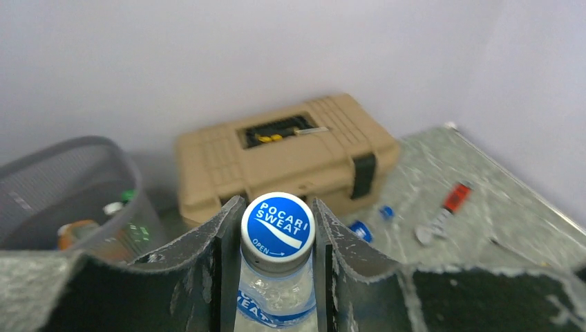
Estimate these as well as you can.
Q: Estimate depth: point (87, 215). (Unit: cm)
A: approx. 57cm
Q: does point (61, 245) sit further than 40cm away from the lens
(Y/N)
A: Y
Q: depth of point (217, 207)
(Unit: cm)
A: approx. 52cm
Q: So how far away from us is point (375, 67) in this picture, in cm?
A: approx. 73cm
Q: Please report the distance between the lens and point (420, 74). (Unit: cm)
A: approx. 80cm
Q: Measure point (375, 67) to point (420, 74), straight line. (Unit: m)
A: approx. 0.15m
